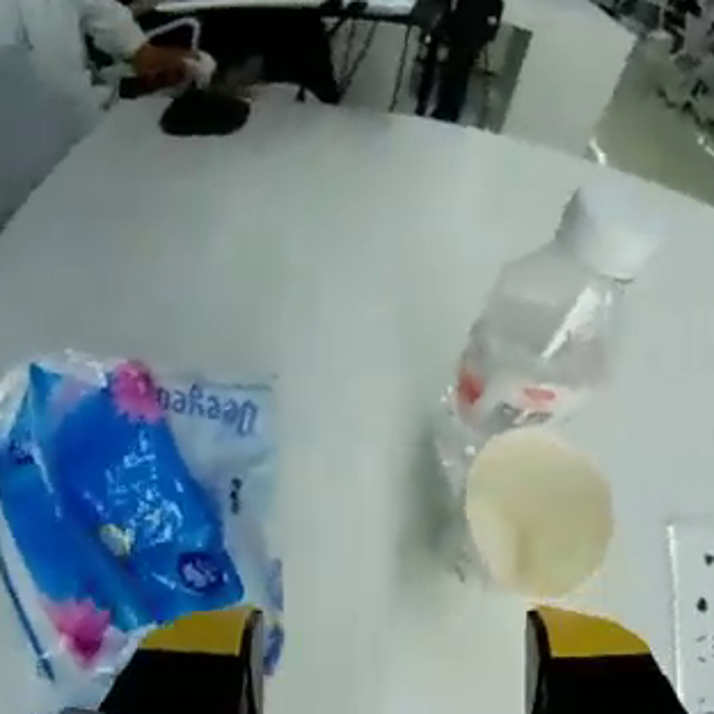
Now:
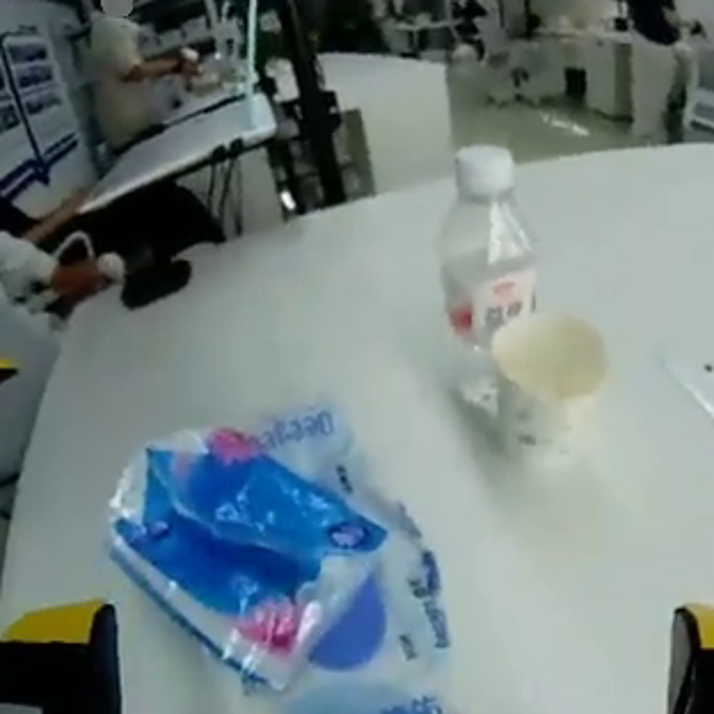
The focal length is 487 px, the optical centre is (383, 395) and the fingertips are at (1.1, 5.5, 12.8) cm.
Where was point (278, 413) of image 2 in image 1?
[206, 372]
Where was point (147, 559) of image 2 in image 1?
out of view
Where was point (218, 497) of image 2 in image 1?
[87, 456]
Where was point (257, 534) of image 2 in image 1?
[104, 524]
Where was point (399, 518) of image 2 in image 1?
[268, 577]
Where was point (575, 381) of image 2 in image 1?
[544, 562]
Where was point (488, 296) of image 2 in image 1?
[513, 391]
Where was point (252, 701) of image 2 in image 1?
[41, 684]
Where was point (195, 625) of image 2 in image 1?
[12, 581]
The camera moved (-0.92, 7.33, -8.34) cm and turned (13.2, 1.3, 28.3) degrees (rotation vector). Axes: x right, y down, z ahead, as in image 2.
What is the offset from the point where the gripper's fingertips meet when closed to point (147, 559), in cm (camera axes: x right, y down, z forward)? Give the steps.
Match in image 1: out of view, so can't triangulate
Depth by eye ≈ 23.1 cm
Right of the camera ≈ -12.8 cm
Down from the camera ≈ 8.9 cm
From the fingertips = (right, down, depth) - fingertips = (-12.8, 8.9, 23.1) - (1.1, 5.5, 12.8) = (-13.9, 3.4, 10.3) cm
Between the fingers? no
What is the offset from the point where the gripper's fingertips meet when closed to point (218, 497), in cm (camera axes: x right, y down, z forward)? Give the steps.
Match in image 1: (87, 456)
Lens distortion: too large to triangulate
Depth by eye ≈ 24.7 cm
Right of the camera ≈ -8.8 cm
Down from the camera ≈ 5.5 cm
From the fingertips = (right, down, depth) - fingertips = (-8.8, 5.5, 24.7) - (1.1, 5.5, 12.8) = (-9.9, 0.0, 11.9) cm
Between the fingers? no
